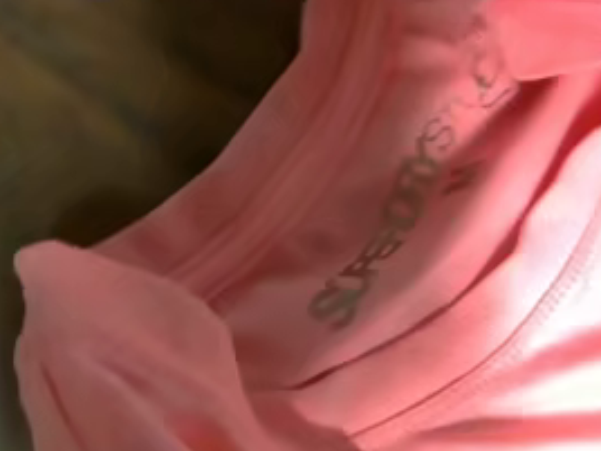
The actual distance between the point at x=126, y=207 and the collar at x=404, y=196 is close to 5.9 centimeters.
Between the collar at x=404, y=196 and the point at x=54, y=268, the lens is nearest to the point at x=54, y=268.
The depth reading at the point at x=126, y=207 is 14.8 centimeters.
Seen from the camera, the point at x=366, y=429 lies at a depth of 14.7 centimeters.
